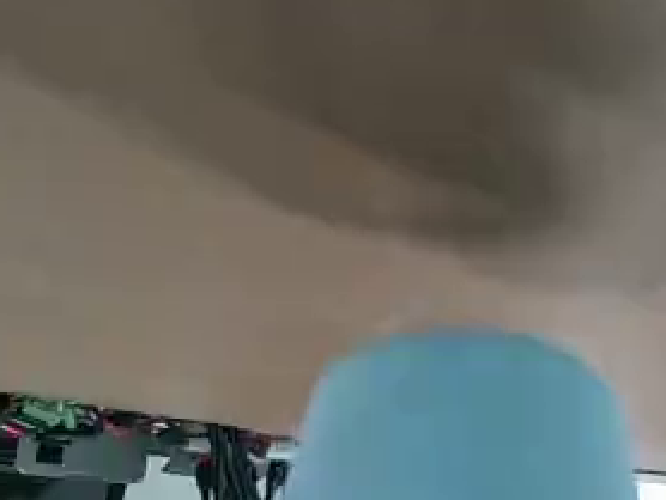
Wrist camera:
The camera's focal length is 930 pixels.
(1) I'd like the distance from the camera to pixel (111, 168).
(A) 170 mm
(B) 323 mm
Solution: (A) 170 mm
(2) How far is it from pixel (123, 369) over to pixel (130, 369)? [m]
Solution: 0.004 m
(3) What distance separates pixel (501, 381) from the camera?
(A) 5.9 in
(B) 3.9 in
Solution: (A) 5.9 in
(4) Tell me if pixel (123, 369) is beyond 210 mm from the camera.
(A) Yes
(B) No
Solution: (A) Yes
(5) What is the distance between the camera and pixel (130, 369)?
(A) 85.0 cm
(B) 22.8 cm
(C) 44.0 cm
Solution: (C) 44.0 cm
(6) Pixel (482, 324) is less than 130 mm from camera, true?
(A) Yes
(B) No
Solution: (B) No
